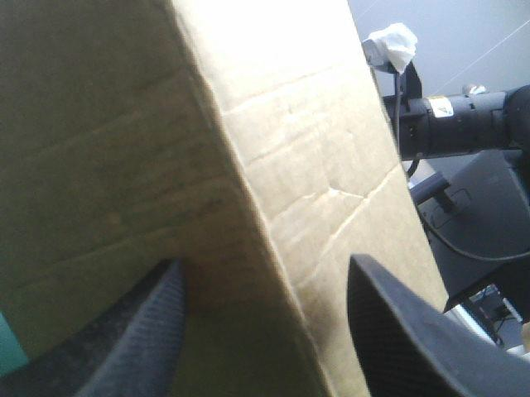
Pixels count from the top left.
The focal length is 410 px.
(1) Sideways adjustment for the brown board @ x=273, y=133? Answer in centimeters.
Solution: 0.2 right
(2) Quick check: fingertips to the brown board @ x=273, y=133, along the approach axis, how far? Answer in centimeters. Number only.
Solution: 1.8
(3) Tell me the up/down offset of the brown board @ x=273, y=133 relative to the end effector's line of sight in the wrist image. Answer in centimeters.
Solution: 4.1 up
